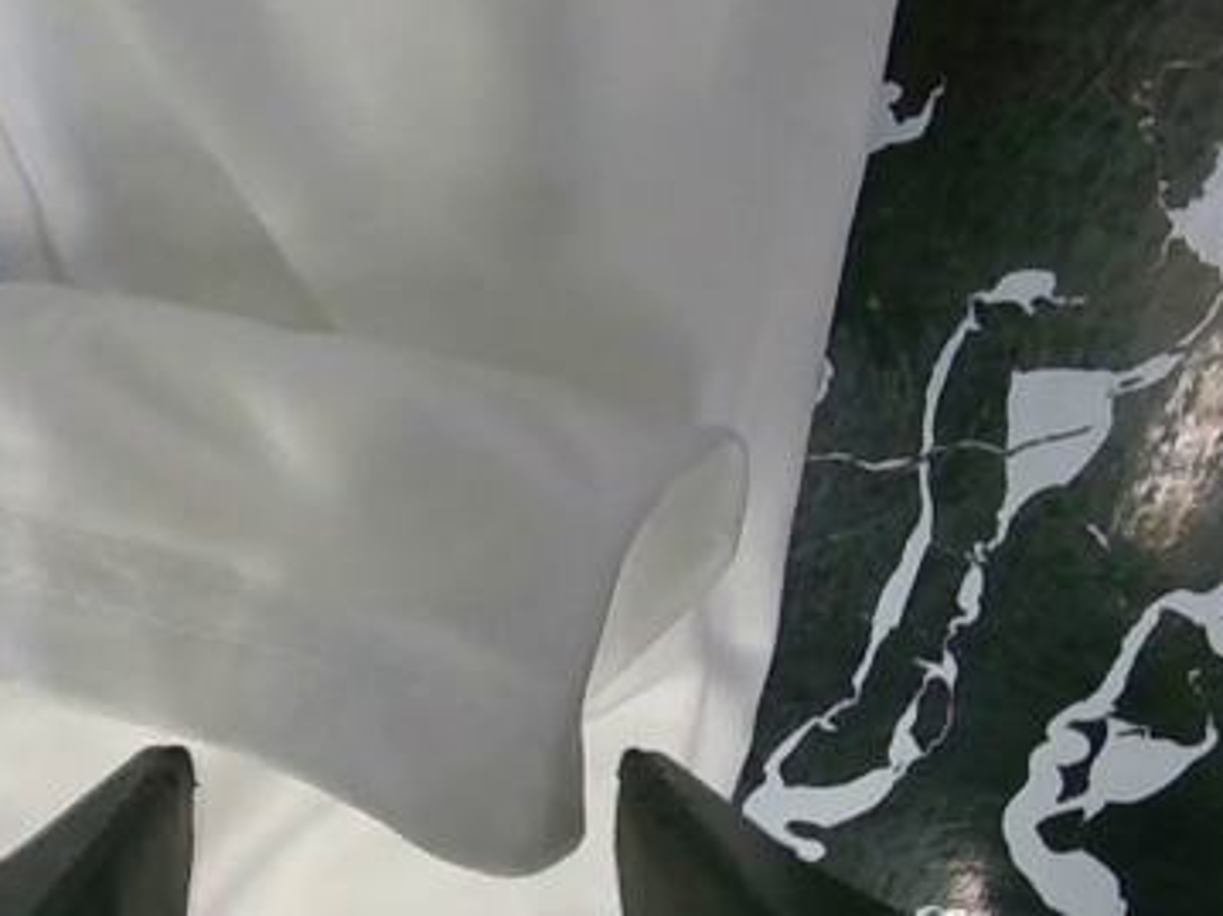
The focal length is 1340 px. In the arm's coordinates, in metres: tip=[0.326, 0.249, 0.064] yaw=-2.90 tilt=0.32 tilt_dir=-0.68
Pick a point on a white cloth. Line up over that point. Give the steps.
White cloth: at (420, 110)
Going straight down, the gripper lands at: (399, 777)
Gap right in the image ≈ -0.004 m
Gap up in the image ≈ 0.062 m
Image right, in the arm's axes = (cos(yaw), sin(yaw)) = (cos(-2.90), sin(-2.90)) = (-0.971, -0.239)
Image up, in the arm's axes = (-sin(yaw), cos(yaw)) = (0.239, -0.971)
Move = gap right × image right + gap up × image up = -0.004 × (-0.971, -0.239) + 0.062 × (0.239, -0.971) = (0.019, -0.059) m
Target = tip + move = (0.326, 0.249) + (0.019, -0.059) = (0.345, 0.190) m
Distance to move = √(0.019² + (-0.059)²) = 0.062 m
Lined up before the move (within 0.02 m)? 0.062 ≥ 0.02, so no
